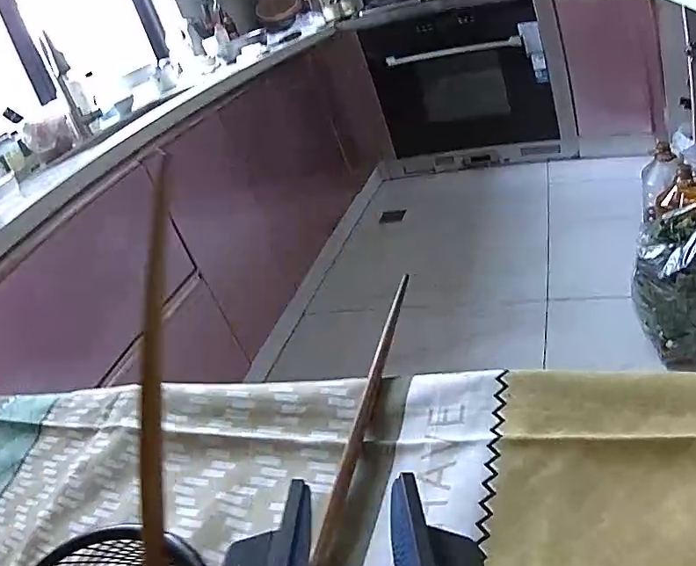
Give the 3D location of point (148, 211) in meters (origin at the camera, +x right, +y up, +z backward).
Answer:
(-0.454, 0.174, -1.172)

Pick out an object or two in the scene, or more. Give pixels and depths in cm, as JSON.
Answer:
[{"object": "patterned cloth", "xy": [62, 458], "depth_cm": 34.1}]

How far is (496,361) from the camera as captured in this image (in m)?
1.347

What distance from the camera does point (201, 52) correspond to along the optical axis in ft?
7.207

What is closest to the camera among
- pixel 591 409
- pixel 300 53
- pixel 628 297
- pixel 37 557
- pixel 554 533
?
pixel 554 533

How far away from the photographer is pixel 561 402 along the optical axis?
0.241m

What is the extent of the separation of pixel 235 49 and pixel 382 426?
1980 millimetres

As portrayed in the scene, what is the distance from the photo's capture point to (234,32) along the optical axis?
2.379 meters

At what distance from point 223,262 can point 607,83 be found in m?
1.724

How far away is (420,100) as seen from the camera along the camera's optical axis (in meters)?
2.323

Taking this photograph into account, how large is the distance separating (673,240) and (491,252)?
74.9 cm

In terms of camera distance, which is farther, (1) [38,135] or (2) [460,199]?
(2) [460,199]

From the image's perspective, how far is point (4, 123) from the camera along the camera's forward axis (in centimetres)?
144.1

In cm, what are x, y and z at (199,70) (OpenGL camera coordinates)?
(-58.4, 86.8, -199.8)

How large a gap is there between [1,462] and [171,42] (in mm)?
2333

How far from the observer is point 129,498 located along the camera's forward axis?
289mm

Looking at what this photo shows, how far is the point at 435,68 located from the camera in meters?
2.204

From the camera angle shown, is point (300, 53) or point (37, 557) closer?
point (37, 557)
